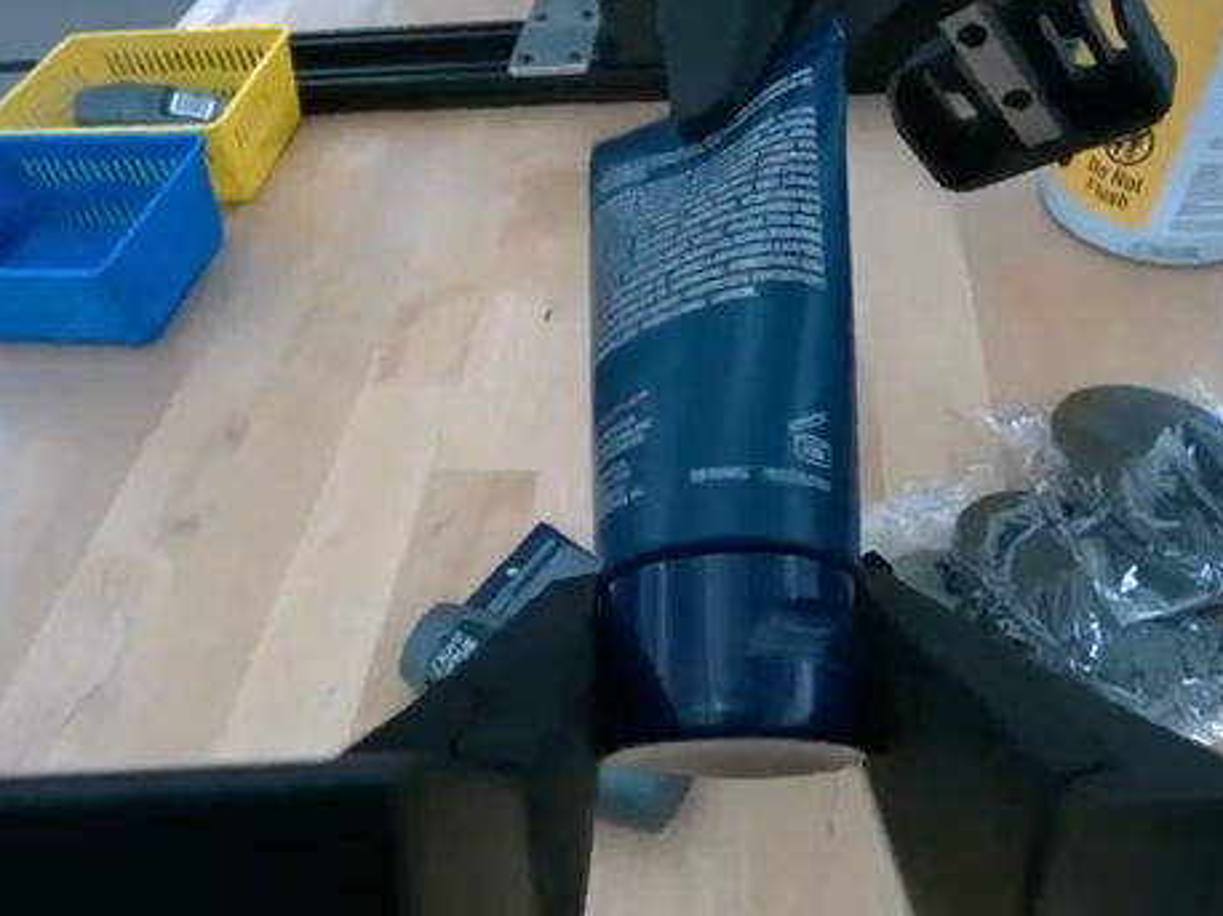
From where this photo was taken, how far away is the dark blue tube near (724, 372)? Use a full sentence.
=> From the viewpoint of this photo, the dark blue tube near (724, 372) is 0.100 m away.
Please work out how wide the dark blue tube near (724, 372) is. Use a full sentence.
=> The dark blue tube near (724, 372) measures 0.031 m across.
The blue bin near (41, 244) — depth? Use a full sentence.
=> The depth of the blue bin near (41, 244) is 0.495 m.
